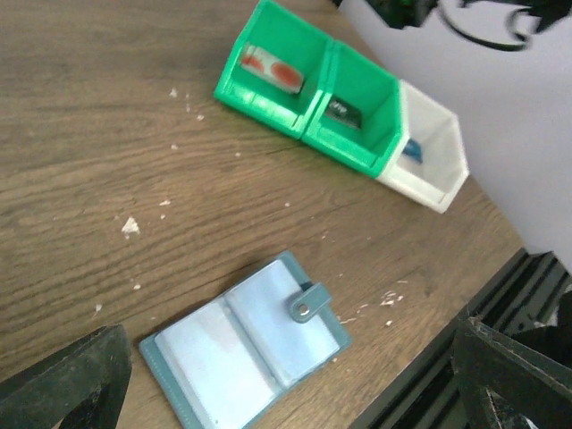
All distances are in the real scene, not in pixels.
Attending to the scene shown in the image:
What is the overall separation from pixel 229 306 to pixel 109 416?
234 mm

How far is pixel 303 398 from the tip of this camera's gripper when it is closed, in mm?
255

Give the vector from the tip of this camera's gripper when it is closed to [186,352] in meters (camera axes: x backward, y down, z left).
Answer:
(-0.179, 0.071, 0.082)

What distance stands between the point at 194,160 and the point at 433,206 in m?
0.343

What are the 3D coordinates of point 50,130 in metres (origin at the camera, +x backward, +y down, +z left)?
(-0.333, -0.084, 0.230)

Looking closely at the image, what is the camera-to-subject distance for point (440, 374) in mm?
402

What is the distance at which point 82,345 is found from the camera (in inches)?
3.12

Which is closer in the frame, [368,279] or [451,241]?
[368,279]

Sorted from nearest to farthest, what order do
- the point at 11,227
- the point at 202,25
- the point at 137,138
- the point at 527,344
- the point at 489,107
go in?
the point at 11,227 < the point at 137,138 < the point at 527,344 < the point at 202,25 < the point at 489,107

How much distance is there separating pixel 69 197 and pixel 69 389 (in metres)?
0.287

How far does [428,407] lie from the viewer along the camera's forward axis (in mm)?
370

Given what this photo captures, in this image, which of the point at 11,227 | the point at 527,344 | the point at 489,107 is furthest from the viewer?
the point at 489,107

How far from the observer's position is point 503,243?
604mm

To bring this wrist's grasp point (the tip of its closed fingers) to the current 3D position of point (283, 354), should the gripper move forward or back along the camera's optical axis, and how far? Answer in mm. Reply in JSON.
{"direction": "forward", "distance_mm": 207}

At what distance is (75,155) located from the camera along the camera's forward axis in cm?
33.2

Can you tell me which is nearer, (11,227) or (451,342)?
(11,227)

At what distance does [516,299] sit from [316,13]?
656 mm

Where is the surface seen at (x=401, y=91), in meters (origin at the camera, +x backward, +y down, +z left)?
(-0.537, -0.194, -0.173)

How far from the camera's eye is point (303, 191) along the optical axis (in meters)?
0.446

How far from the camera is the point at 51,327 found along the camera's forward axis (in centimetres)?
25.6

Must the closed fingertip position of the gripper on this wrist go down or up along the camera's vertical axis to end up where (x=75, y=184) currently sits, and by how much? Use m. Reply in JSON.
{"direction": "up", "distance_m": 0.065}

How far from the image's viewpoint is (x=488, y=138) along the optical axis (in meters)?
0.686

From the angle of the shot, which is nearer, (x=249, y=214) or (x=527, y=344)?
(x=249, y=214)

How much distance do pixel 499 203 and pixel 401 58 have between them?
0.375m

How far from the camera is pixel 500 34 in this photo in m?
0.624

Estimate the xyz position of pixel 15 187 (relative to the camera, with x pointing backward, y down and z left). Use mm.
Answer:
(-293, -26, 232)

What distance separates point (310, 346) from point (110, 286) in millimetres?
176
